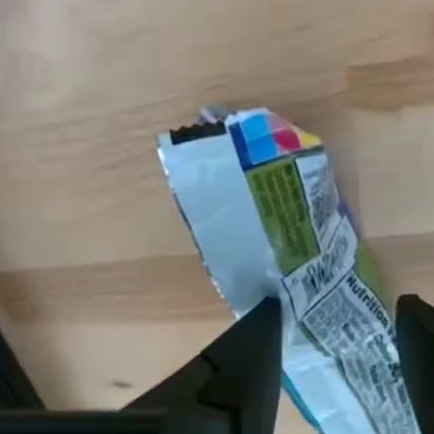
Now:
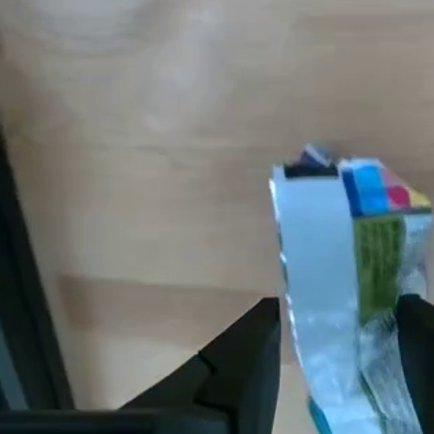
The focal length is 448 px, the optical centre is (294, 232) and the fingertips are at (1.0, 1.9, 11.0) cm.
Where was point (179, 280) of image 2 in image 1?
[107, 256]
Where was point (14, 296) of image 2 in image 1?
out of view
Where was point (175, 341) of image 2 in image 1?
[124, 318]
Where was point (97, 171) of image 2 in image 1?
out of view
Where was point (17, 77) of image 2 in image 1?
out of view
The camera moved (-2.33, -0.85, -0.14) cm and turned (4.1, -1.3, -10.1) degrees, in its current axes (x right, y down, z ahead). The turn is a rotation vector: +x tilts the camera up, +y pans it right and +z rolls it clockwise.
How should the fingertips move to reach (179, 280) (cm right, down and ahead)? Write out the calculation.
Same point in image 1: (107, 256)
Lens distortion: small
Without the rotation = (107, 256) rotated by (-4.1, 1.3, 10.1) degrees = (114, 256)
Disparity in x = 114 - 179 = -65 px
Pixels from centre = 114 - 294 = -180 px
Depth = (focal length * move right - pixels from centre * move ahead) / disparity = (448 * (-2.33) - (-180) * (-0.14)) / (-65) = (-1043.84 - 25.2) / (-65) = -1069.04 / (-65) = 16.4 cm
Right of the camera = (x - centre x) * depth / focal length = (179 - 294) * 16.4 / 448 = -4.2 cm
Down from the camera = (y - centre y) * depth / focal length = (280 - 232) * 16.4 / 448 = 1.8 cm
From the fingertips = (right, down, depth) - fingertips = (-4.2, 1.8, 16.4) - (1.0, 1.9, 11.0) = (-5.2, -0.1, 5.4) cm
Is that point where the fingertips would close? no
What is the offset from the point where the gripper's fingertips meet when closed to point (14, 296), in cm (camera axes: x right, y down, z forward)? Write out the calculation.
Same point in image 1: out of view, so can't triangulate
Estimated depth ~ 16.1 cm
Right of the camera = (x - centre x) * depth / focal length = (14 - 294) * 16.1 / 448 = -10.1 cm
Down from the camera = (y - centre y) * depth / focal length = (296 - 232) * 16.1 / 448 = 2.3 cm
From the fingertips = (right, down, depth) - fingertips = (-10.1, 2.3, 16.1) - (1.0, 1.9, 11.0) = (-11.1, 0.4, 5.1) cm
Is that point where the fingertips would close? no
